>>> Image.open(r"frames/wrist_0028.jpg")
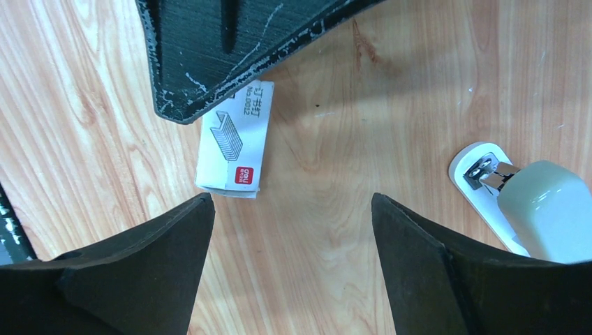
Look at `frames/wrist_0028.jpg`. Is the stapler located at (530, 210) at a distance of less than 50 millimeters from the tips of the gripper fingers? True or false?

False.

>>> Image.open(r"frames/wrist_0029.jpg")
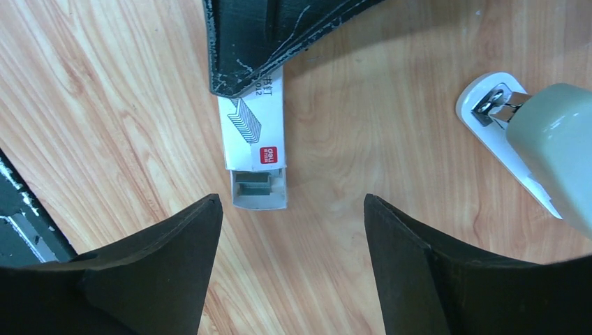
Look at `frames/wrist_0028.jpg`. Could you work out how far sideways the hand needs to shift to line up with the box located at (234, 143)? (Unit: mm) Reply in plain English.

Around 22 millimeters to the left.

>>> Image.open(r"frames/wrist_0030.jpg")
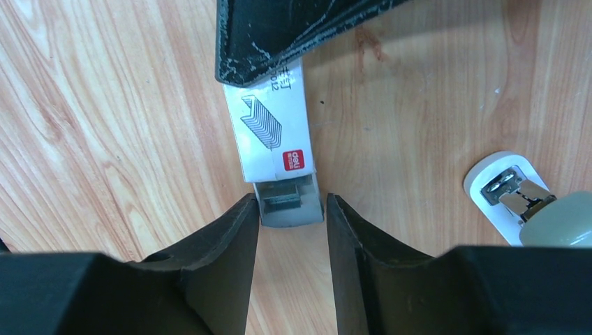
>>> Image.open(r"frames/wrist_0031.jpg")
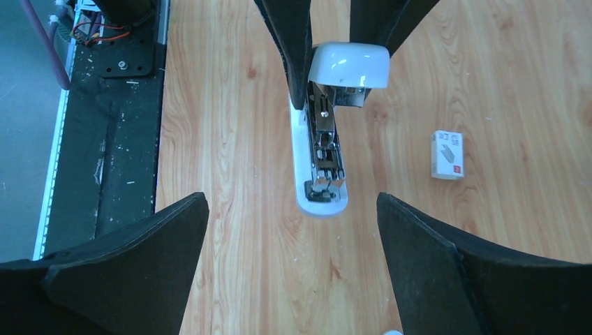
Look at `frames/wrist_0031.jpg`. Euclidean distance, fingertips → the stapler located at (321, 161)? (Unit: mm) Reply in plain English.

31 millimeters from the fingertips.

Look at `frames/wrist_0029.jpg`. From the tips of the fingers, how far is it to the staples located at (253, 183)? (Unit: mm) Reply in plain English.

It measures 20 millimeters.

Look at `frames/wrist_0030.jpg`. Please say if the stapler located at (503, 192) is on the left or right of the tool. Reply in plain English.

My answer: right.

